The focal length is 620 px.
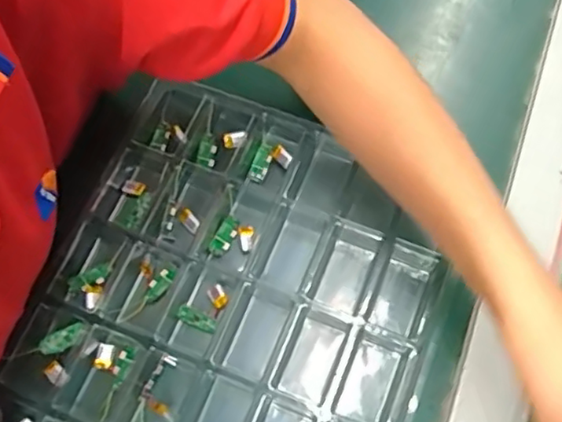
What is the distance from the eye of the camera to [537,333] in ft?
0.954

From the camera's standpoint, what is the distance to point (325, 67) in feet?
1.139

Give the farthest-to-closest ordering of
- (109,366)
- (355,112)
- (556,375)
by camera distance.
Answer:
(109,366) → (355,112) → (556,375)

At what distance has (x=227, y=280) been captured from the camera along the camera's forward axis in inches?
15.89

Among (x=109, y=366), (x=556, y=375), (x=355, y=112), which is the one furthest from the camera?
(x=109, y=366)

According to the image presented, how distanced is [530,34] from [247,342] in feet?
1.025

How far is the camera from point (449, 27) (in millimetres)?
470

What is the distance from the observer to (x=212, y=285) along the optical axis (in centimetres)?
40.3

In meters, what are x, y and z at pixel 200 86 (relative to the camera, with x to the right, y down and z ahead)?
(-0.057, -0.087, 0.439)

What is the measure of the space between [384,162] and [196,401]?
18.8 centimetres

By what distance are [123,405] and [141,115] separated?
19.4 centimetres

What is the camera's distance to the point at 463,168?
316 mm

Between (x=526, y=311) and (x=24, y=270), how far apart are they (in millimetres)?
256

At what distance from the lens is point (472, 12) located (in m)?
0.483

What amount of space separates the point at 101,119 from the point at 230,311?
0.541 ft

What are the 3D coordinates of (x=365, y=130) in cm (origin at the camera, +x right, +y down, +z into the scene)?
(4.7, -4.4, 34.3)

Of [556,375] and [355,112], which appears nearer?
[556,375]

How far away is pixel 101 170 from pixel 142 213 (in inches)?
1.81

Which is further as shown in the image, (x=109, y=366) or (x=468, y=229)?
(x=109, y=366)

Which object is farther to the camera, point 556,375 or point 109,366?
point 109,366

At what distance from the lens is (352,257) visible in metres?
0.409

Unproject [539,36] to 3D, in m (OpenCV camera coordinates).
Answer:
(0.197, -0.133, 0.465)

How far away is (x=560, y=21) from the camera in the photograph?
1.531 feet
